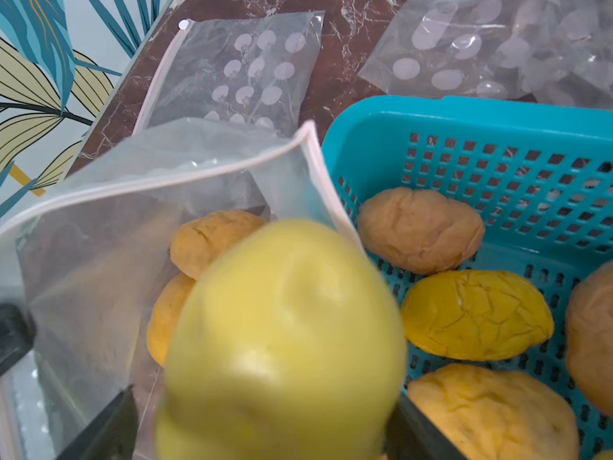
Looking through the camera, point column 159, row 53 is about 44.4 centimeters away.
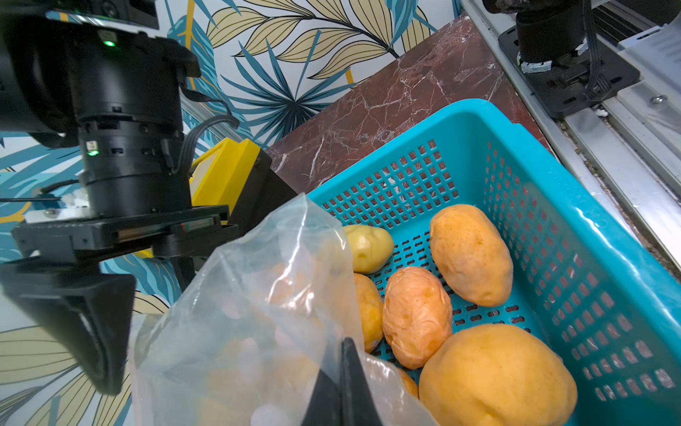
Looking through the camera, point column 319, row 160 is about 55.0 centimeters away.
